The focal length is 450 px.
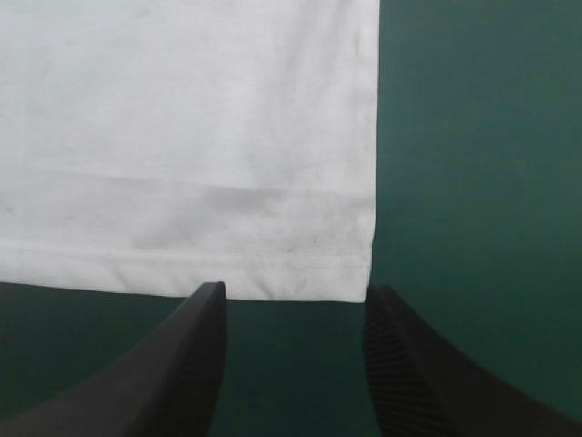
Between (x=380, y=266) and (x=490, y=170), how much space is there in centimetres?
6.6

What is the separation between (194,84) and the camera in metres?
0.203

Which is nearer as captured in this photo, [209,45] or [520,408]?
[520,408]

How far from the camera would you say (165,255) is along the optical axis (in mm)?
208

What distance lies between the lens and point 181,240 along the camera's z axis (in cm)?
20.7

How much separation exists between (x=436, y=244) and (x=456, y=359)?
0.132 metres

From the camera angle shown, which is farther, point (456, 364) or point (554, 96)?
point (554, 96)

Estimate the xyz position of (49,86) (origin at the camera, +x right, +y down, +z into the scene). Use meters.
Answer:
(-0.108, -0.050, 0.205)

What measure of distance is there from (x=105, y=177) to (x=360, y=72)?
0.126m

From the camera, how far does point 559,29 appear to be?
0.202 m

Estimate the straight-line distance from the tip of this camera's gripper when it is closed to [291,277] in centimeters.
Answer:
8.8

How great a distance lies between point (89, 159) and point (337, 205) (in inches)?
4.55

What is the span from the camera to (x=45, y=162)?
0.678 feet

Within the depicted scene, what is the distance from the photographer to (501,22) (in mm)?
202

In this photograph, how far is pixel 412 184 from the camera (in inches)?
8.16

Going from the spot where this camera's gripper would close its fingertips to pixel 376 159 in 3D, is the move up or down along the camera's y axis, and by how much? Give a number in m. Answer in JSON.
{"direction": "up", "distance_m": 0.049}

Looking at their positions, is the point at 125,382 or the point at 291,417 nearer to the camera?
the point at 125,382

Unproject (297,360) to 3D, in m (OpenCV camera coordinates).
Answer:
(0.004, 0.077, 0.214)

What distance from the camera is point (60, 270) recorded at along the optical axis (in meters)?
0.211

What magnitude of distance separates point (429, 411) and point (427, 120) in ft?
0.513

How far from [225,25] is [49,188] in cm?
10.9

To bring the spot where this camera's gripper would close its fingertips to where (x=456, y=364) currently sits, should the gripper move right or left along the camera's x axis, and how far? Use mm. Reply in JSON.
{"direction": "right", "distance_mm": 28}

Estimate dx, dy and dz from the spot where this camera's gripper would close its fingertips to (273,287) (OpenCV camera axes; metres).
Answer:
(-0.009, 0.010, 0.088)

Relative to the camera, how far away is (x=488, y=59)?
203 millimetres

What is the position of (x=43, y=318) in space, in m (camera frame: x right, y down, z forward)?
(-0.117, 0.057, 0.214)
